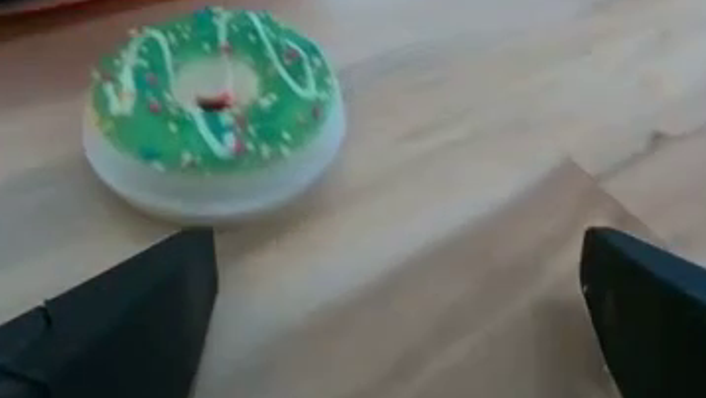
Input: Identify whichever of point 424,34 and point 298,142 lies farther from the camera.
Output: point 424,34
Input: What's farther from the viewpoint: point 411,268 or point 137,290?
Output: point 411,268
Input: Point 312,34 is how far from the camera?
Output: 0.134 meters
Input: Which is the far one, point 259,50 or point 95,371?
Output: point 259,50
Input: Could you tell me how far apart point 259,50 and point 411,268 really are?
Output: 0.044 meters
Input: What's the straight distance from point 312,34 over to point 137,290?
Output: 0.073 meters
